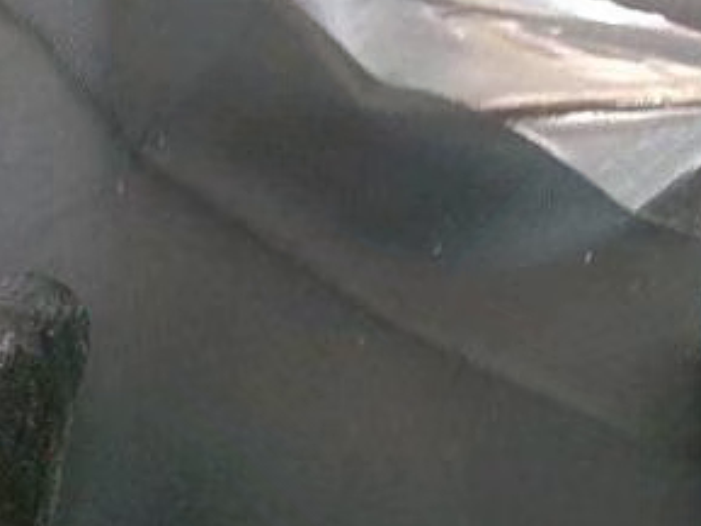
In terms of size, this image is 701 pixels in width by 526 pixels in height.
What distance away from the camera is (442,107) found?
0.403 feet

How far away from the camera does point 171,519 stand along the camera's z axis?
3.69 inches

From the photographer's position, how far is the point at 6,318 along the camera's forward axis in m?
0.083

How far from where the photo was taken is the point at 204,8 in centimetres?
12.8

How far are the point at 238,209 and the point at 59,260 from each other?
2.1 centimetres

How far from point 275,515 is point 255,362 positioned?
0.016 metres

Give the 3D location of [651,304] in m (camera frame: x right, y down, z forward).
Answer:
(0.033, 0.005, 0.111)

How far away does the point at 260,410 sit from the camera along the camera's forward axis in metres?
0.103

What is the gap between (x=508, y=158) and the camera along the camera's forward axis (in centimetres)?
12.0

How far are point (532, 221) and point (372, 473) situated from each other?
3.5 cm

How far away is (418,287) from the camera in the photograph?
0.115 metres

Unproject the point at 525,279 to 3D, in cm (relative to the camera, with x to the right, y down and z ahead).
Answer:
(2.0, 0.2, 11.2)

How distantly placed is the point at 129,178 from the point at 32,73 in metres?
0.020

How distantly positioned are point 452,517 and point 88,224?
0.171 feet

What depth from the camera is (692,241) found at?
0.387ft

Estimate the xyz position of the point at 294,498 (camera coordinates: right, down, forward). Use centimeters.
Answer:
(-0.6, 2.3, 10.0)

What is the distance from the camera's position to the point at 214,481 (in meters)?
0.097

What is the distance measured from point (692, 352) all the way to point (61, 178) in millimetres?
74
